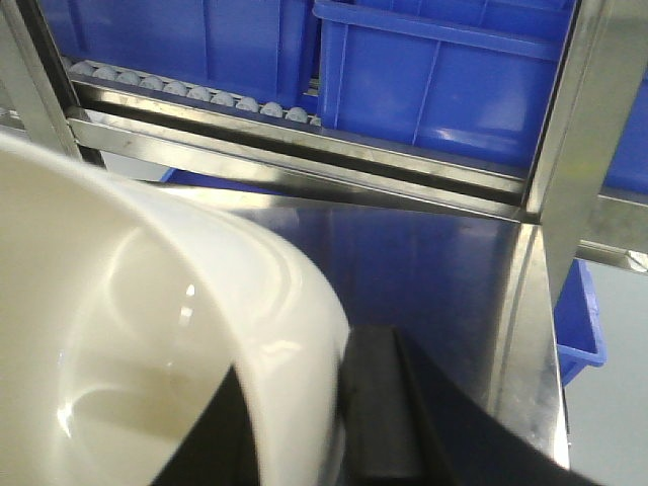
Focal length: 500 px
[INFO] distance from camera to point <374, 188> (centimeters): 59
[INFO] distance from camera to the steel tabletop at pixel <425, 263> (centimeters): 51
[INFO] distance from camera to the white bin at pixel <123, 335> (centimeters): 16
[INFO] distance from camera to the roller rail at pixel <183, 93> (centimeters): 69
